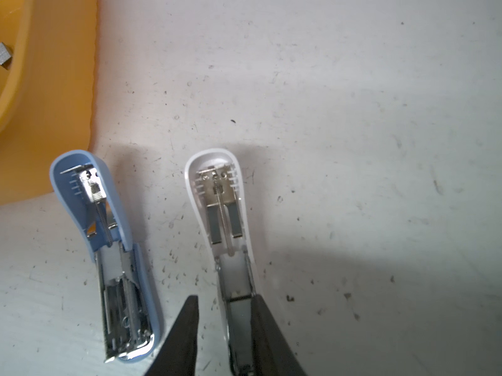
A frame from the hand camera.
> Compared with the spot now at the image centre, does the yellow tray @ (22, 97) slip out of the picture later or earlier when the camera turns left?
later
> Suppose the picture were reflected as in a mirror. Where would the gripper sit relative to the blue stapler @ (109, 260), left or right?
left
> Is the strip of image to the left of the yellow tray @ (22, 97) wider than the strip to its right?
no
> If a detector's box slid from the white stapler @ (224, 211) onto the blue stapler @ (109, 260) by mistake, did it slide left or right?
left
